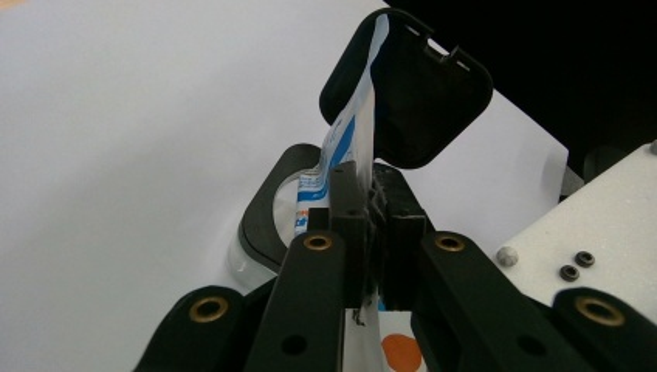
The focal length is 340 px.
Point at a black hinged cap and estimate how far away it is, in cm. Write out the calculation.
Location: (431, 86)
Endpoints: (344, 52), (459, 132)
Span in the image = √((459 - 344)² + (132 - 52)²) = 140 px
Physical span ≈ 7.1 cm
Depth = focal length · physical span / span in the image = 340 · 7.1 / 140 = 17.2 cm
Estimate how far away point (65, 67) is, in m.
0.251
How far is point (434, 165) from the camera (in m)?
0.348
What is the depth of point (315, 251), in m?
0.073
